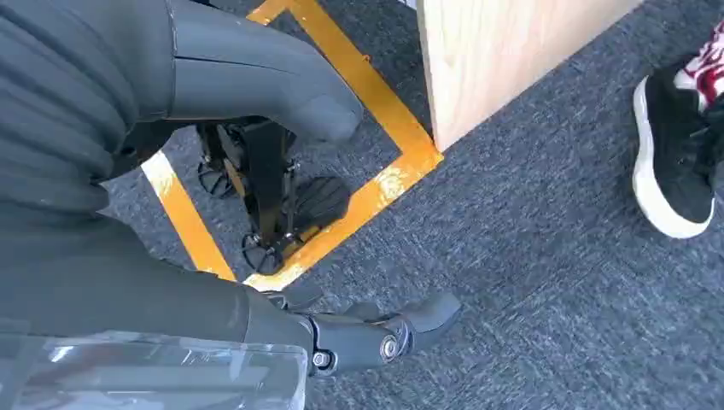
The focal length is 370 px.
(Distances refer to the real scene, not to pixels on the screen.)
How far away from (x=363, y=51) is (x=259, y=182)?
46.2 cm

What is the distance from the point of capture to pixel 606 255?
24.29 inches

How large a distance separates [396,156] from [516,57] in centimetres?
27.2

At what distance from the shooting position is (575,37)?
637 millimetres

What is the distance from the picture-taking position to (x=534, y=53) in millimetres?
588

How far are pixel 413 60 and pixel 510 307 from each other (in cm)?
52.3

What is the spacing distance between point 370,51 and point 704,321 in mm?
766

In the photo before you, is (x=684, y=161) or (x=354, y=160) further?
(x=354, y=160)

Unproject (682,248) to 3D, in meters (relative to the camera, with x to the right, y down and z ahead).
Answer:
(0.524, 0.068, 0.599)

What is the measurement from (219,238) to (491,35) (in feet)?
2.043

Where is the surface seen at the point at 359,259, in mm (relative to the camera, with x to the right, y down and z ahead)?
(-5, 98, 701)

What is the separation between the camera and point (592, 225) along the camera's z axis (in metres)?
0.630

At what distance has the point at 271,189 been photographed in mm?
508

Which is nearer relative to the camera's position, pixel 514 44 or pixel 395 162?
pixel 514 44

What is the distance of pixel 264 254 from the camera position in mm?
715

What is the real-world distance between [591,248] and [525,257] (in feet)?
0.355

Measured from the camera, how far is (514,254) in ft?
2.120

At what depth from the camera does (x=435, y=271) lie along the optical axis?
66.7 cm

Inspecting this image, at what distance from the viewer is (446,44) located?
1.383 ft

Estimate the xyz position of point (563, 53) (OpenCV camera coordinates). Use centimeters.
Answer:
(36.5, -28.1, 66.6)
